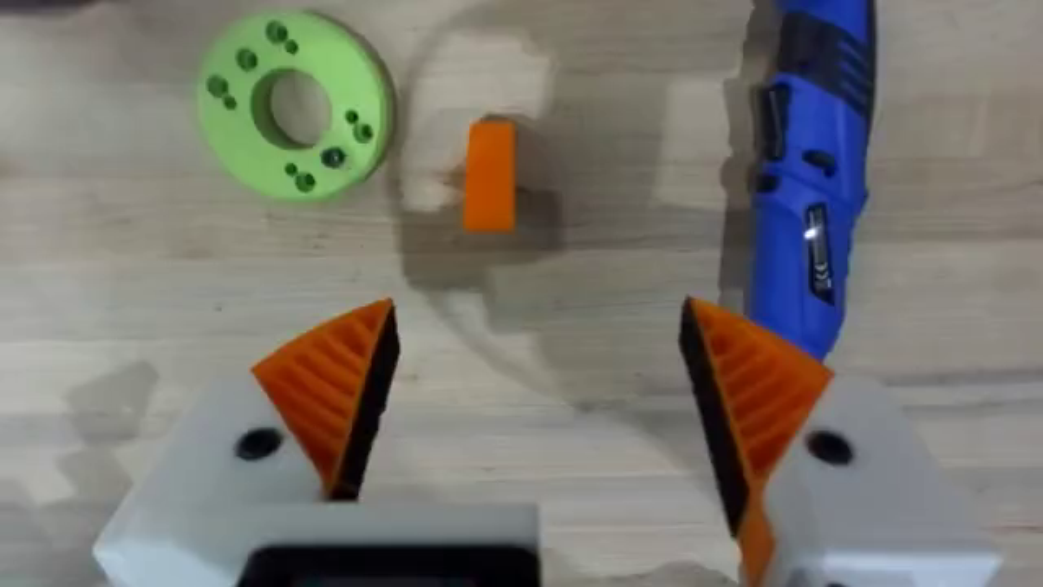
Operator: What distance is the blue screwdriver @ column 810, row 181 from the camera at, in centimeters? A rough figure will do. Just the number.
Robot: 28
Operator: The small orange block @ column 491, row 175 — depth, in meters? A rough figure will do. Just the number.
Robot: 0.24
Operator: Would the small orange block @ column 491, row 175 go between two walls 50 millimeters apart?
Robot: Yes
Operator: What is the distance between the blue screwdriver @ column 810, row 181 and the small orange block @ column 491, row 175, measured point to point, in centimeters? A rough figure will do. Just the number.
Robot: 15
